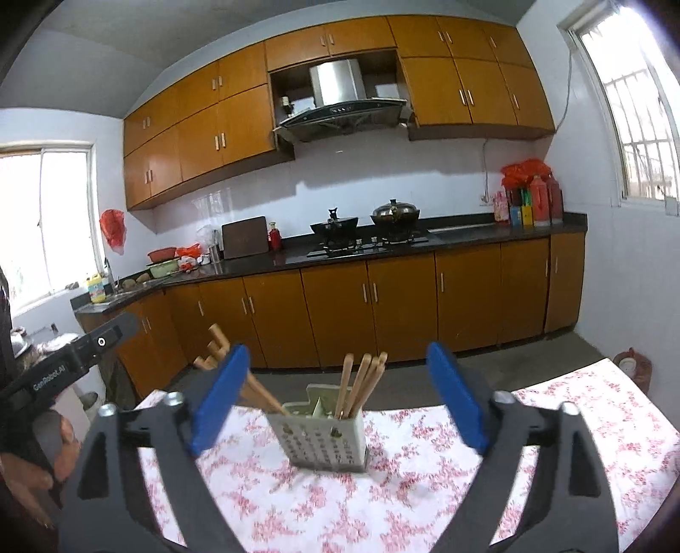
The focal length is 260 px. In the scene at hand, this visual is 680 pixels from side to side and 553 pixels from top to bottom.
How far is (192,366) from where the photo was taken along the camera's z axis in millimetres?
1847

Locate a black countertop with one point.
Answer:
(489, 232)

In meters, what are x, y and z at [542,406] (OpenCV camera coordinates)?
(0.396, 0.250, 0.344)

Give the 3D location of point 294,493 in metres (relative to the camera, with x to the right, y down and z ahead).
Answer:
(-0.069, 0.332, 0.295)

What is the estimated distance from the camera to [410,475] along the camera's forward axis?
0.303 meters

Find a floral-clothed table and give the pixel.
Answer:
[623,432]

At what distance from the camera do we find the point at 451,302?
4.661ft

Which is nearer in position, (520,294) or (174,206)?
(520,294)

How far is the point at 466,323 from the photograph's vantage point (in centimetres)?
144.3

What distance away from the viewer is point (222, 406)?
0.089 metres

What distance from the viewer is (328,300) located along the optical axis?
151.5 centimetres

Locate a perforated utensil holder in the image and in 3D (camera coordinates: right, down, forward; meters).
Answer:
(325, 438), at (-0.018, 0.223, 0.312)

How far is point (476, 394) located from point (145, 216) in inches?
114.06

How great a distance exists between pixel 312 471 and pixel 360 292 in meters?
1.173

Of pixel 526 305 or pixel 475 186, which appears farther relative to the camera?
pixel 475 186

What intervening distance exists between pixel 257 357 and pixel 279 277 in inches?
24.61

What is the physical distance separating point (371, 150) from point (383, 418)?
1827 millimetres

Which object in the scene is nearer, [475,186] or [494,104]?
[494,104]

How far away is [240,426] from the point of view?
1.470 feet

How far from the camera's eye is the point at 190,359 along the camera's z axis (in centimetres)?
182.3
